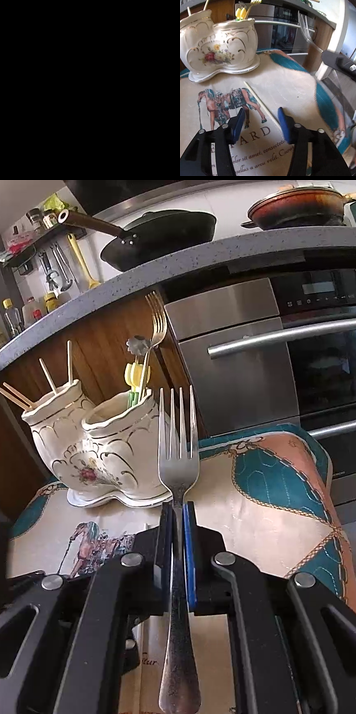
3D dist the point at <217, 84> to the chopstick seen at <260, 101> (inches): 4.0
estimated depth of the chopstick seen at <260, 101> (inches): 5.5
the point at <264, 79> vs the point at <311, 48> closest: point at <264, 79>
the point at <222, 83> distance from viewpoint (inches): 6.2
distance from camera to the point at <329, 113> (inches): 5.1
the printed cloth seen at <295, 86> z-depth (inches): 6.7
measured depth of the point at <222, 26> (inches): 3.4
